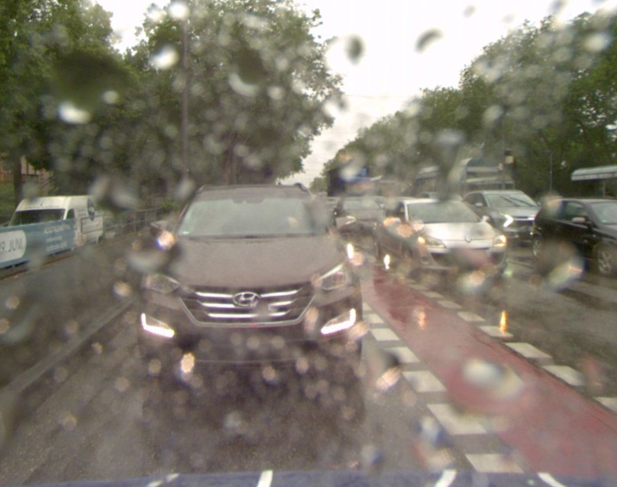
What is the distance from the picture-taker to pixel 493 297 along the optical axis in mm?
9146

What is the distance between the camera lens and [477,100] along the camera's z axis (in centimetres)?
6096

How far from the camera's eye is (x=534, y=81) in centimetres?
5175

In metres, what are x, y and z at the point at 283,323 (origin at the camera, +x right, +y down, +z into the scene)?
(-0.20, 0.59, 4.04)

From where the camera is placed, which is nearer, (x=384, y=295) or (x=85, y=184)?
(x=384, y=295)

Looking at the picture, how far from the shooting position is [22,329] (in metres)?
6.31

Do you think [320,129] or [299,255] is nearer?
[299,255]

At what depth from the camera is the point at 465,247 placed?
31.4ft

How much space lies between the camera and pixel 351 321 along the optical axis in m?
4.27

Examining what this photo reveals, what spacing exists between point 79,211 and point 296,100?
94.2 ft

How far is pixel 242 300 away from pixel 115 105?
1169 inches

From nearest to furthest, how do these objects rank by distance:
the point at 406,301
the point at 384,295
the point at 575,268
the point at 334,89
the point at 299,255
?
the point at 299,255 → the point at 406,301 → the point at 384,295 → the point at 575,268 → the point at 334,89

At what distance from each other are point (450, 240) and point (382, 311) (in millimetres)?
2590

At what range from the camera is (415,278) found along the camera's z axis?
389 inches

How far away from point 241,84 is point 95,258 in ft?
75.0

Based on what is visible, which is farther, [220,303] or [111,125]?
[111,125]

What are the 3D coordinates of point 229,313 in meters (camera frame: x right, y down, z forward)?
(-0.59, 0.50, 3.95)

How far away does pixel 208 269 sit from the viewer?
4500 millimetres

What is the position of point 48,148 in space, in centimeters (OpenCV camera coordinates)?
(-1375, -496, 2714)

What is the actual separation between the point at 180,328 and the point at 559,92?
168ft

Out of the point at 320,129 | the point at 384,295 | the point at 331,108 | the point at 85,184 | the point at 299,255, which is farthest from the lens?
the point at 320,129

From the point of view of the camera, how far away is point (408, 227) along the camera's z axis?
10.4 m

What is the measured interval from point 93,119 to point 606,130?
42809 millimetres
